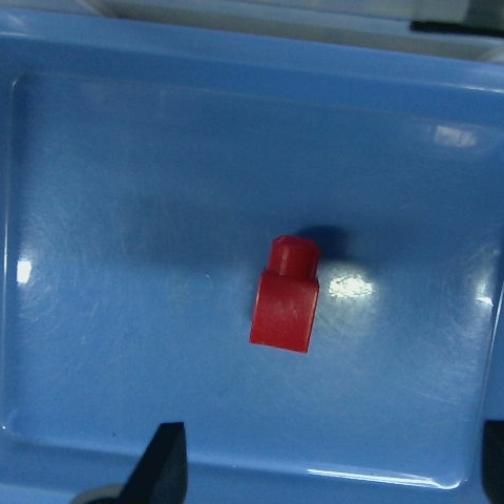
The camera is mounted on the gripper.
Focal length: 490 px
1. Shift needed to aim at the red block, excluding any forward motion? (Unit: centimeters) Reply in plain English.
1.8 cm to the left and 2.8 cm up should do it.
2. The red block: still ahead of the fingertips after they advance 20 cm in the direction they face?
No.
